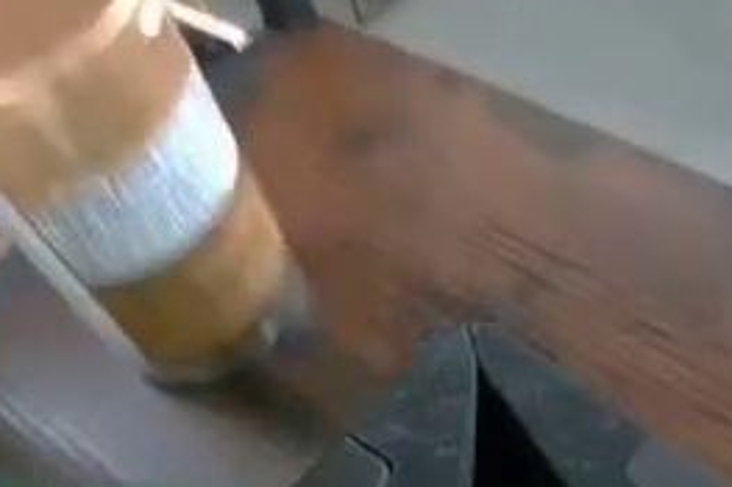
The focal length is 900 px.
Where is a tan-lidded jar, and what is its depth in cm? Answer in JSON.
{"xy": [76, 146], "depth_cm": 17.7}
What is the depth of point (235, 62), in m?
0.33
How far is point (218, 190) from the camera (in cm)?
21.1
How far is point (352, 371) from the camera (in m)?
0.24
